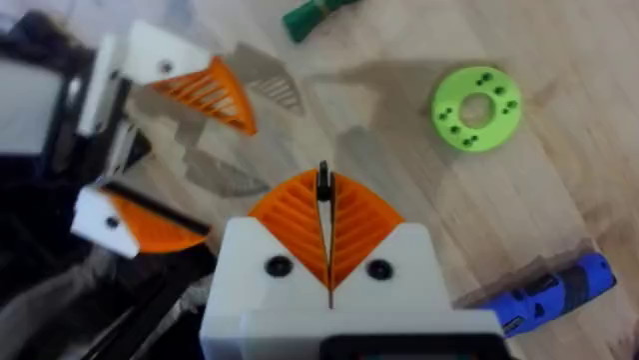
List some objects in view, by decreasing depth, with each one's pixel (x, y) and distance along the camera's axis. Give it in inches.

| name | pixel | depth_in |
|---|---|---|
| blue cordless screwdriver | [547, 297] | 16.0 |
| lime green ring | [505, 95] | 14.6 |

